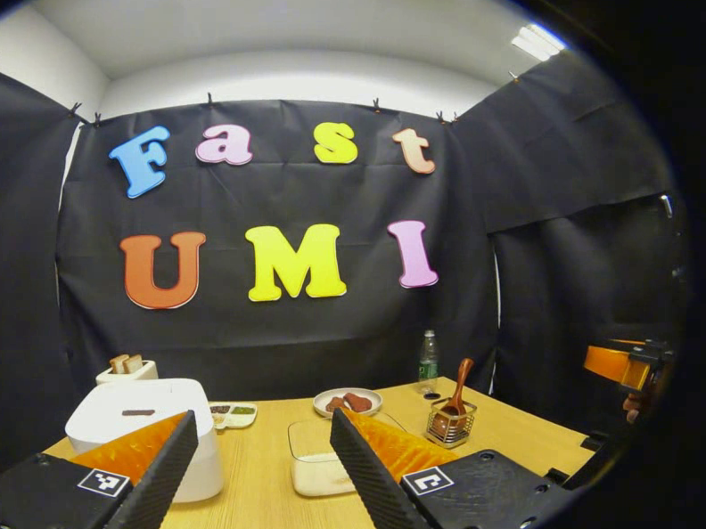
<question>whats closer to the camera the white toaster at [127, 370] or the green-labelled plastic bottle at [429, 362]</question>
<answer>white toaster</answer>
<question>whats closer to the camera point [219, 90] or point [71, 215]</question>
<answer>point [71, 215]</answer>
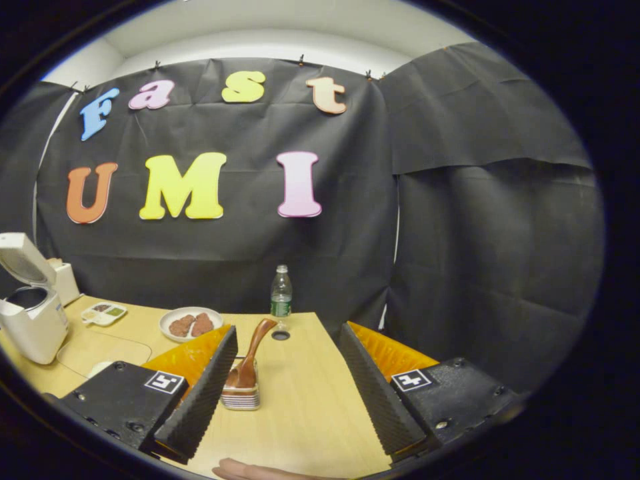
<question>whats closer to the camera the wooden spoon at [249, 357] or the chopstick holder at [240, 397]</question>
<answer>chopstick holder</answer>
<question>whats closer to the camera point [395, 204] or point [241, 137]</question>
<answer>point [241, 137]</answer>
